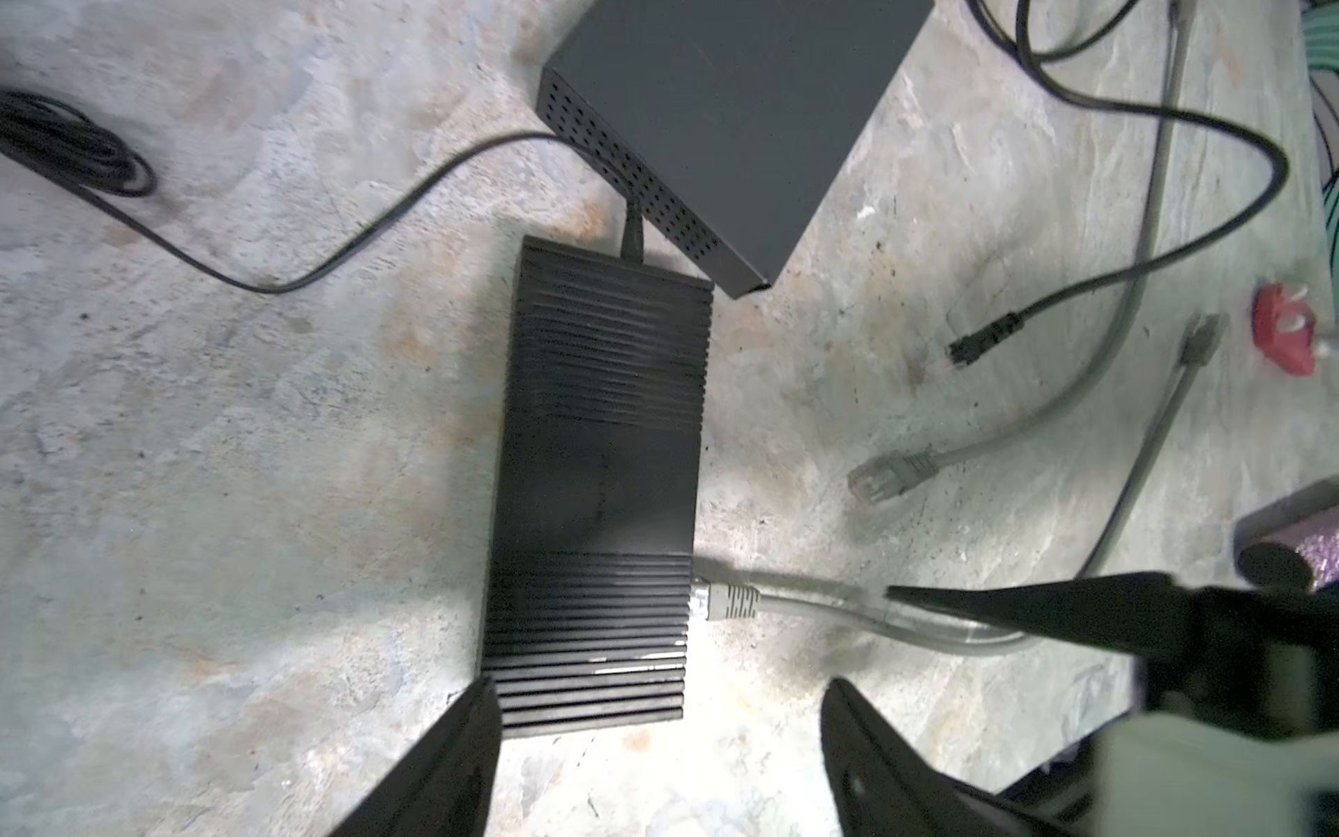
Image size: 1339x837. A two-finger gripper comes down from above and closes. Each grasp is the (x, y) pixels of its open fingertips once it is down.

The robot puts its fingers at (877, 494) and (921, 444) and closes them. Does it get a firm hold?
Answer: No

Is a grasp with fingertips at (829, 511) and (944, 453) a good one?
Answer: Yes

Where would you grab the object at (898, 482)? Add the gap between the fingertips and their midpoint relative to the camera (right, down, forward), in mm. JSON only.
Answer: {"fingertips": [[875, 439], [902, 512]], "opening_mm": 36, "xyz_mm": [108, 20, 220]}

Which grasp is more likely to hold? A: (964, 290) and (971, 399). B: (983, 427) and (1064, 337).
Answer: A

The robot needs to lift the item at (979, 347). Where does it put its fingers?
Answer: [[953, 307], [979, 364]]

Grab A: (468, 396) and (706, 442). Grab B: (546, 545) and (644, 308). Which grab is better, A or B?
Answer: A

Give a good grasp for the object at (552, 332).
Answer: [[459, 472], [704, 491]]

